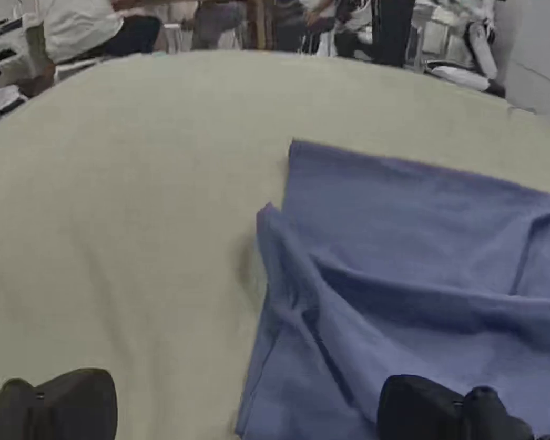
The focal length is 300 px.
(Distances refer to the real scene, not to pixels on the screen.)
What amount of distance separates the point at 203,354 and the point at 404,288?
124mm

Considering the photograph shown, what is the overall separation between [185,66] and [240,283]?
0.711 meters

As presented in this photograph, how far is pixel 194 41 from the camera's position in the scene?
1934 millimetres

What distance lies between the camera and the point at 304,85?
1.853 feet

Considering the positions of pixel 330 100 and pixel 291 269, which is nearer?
pixel 291 269

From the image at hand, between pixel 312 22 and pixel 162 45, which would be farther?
pixel 312 22

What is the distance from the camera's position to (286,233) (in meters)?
0.214

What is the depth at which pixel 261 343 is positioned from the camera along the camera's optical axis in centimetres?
16.0

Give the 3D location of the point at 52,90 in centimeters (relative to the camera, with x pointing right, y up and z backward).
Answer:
(-62.0, 38.7, -64.7)

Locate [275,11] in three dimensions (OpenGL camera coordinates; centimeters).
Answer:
(3.9, 152.5, -186.3)

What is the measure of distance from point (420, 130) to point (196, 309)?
0.429m

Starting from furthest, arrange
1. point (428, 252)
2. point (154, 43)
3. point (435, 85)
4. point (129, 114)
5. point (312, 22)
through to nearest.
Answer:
point (312, 22) → point (154, 43) → point (435, 85) → point (129, 114) → point (428, 252)

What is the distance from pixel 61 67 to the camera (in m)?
1.081

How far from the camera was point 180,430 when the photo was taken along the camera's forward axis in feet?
0.392

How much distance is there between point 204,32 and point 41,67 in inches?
45.67

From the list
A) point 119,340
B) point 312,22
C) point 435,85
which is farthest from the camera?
point 312,22

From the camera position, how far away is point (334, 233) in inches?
8.56

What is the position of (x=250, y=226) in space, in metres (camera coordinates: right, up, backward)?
(-0.020, -0.005, -0.240)

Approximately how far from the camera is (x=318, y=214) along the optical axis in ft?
0.817

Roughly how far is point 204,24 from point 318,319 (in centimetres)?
233.7

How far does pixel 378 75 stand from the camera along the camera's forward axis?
2.339 ft

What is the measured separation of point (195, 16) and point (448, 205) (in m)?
2.283

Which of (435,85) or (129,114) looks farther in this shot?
(435,85)
